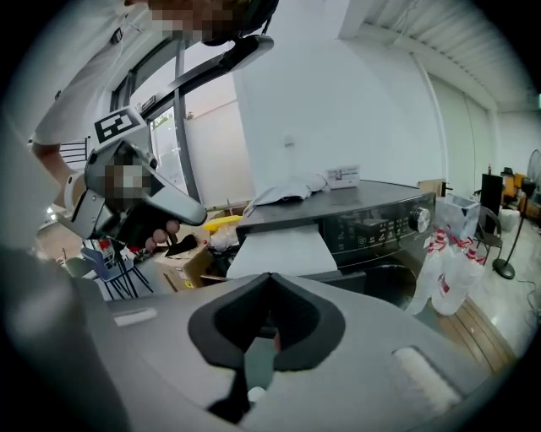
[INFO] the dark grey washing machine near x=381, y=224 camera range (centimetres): 23
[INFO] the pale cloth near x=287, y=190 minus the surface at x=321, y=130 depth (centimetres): -47
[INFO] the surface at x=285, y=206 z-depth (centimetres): 39
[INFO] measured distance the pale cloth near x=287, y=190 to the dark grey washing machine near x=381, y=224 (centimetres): 29
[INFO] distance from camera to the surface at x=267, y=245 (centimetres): 25
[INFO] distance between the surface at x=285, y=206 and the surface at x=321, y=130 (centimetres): 91
